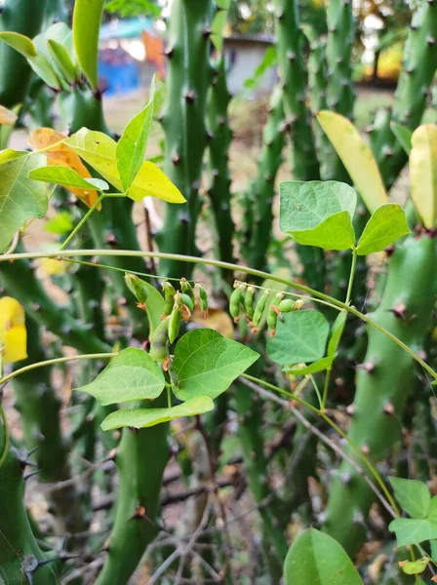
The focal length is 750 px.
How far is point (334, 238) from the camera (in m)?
0.35
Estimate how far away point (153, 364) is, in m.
0.36
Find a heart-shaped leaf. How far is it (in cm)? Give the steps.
Pixel: (156, 414)
Edges: (101, 424), (213, 404)
Size in pixels = √((213 − 101)² + (424 − 404)²) = 114 px
Actual size ≈ 5.0 cm
Depth = focal length × actual size ÷ size in pixels = 750 × 5.0 ÷ 114 = 32.9 cm
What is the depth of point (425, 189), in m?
0.48
